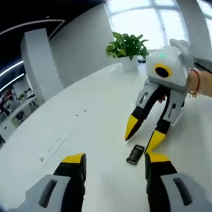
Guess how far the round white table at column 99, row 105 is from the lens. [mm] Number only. 352
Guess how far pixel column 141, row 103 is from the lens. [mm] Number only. 171
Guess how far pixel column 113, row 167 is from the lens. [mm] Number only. 145
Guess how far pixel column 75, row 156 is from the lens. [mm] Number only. 92
